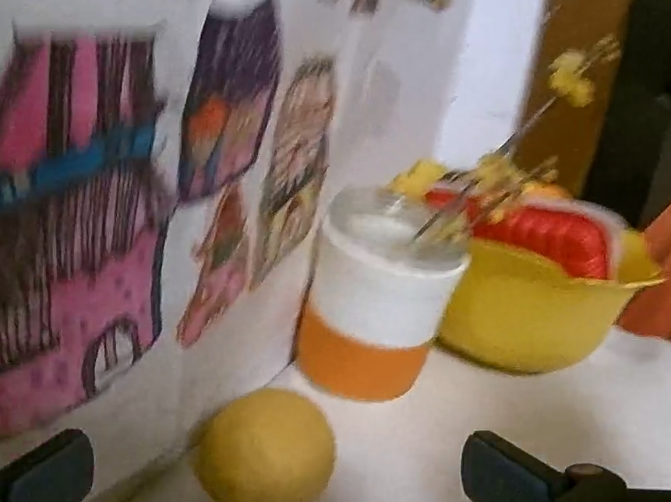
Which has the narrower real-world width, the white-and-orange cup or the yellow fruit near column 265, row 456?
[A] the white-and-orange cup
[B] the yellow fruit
B
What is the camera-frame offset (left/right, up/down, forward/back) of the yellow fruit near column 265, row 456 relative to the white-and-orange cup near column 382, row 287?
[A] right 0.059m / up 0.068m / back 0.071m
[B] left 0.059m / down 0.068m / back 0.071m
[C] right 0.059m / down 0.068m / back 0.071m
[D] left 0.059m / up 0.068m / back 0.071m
B
